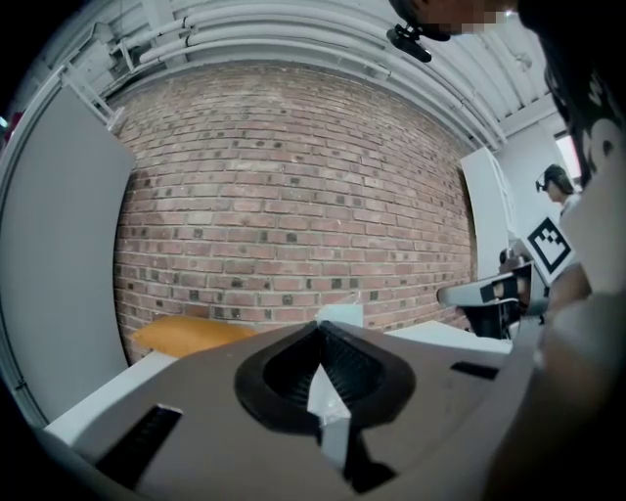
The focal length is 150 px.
- I want to know how far the surface at <202, 241> is from the camera.
(A) 18.8 in (B) 11.6 in (C) 30.5 in
- A
- how far away is the surface at <283, 186> from the camera in this shot
(A) 103.4 in (B) 21.9 in (C) 47.6 in (D) 10.1 in
- B
- how far away is the surface at <240, 319> from the surface at <380, 220>
(A) 28.4 in (B) 60.2 in
- A
- depth of the surface at <276, 214>
(A) 21.5 in (B) 39.6 in
- A
